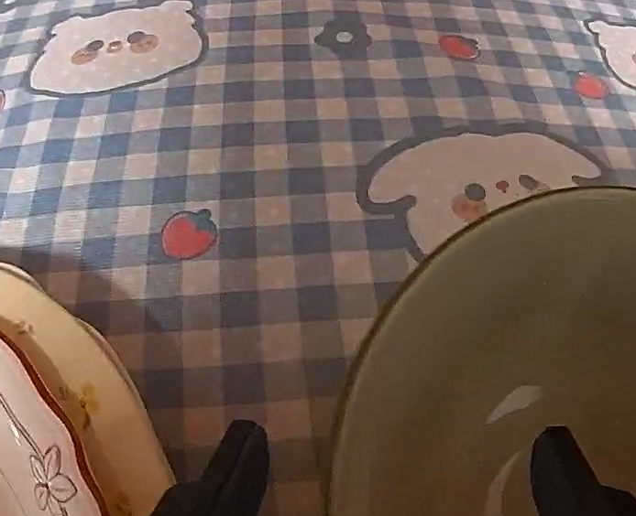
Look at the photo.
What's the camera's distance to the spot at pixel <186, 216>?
About 23.0 cm from the camera.

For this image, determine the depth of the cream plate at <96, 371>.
The camera is 15.1 cm from the cream plate at <96, 371>.

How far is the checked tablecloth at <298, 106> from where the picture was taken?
Depth: 26.5 cm.

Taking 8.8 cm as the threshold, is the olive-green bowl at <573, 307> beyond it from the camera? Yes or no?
Yes.

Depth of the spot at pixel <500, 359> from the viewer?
It's 12.2 cm away.

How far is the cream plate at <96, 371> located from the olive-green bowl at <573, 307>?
Approximately 12.8 cm.

